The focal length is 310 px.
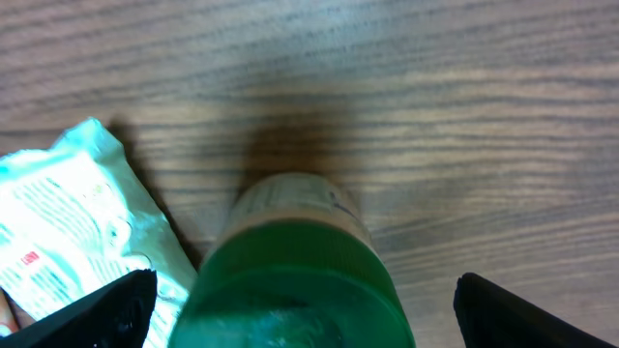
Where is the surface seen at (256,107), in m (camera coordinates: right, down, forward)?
(-0.023, -0.030, 0.145)

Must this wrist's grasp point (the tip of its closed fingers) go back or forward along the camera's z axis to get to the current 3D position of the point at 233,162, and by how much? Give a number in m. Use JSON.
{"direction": "forward", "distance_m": 0.056}

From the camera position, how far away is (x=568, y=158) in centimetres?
15.3

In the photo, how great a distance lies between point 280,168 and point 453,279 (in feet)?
0.366

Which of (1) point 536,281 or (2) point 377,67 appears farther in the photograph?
(1) point 536,281

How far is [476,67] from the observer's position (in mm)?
142

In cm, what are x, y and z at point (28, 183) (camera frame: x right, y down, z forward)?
(-10.8, 0.4, 12.0)

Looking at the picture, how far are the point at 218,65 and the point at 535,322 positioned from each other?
0.139 meters

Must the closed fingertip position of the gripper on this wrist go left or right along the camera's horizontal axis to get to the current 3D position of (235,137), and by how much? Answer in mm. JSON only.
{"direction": "left", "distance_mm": 33}

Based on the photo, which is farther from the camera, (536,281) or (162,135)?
(536,281)

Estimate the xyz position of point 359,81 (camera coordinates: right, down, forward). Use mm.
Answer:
(24, -41, 142)

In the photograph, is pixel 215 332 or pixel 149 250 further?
pixel 149 250

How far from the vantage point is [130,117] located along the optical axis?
0.144 m

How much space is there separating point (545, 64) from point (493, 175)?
0.055 m

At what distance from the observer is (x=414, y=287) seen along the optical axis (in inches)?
6.70

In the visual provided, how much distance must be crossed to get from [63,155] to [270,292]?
0.344ft

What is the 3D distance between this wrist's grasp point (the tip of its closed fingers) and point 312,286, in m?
0.030

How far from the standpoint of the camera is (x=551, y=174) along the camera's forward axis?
0.510 ft

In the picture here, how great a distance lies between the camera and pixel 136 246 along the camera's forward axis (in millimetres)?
136

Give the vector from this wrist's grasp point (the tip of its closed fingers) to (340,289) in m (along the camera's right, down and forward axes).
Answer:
(0.008, -0.010, -0.027)

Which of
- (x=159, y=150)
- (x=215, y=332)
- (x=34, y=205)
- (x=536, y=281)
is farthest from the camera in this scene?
(x=536, y=281)

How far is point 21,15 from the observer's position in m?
0.133

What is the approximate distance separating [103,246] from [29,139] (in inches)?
2.54

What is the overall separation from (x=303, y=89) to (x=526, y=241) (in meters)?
0.141

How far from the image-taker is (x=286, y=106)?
0.145 meters

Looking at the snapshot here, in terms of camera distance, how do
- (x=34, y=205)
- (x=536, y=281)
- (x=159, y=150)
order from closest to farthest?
(x=34, y=205), (x=159, y=150), (x=536, y=281)

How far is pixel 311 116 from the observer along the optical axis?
14.6cm
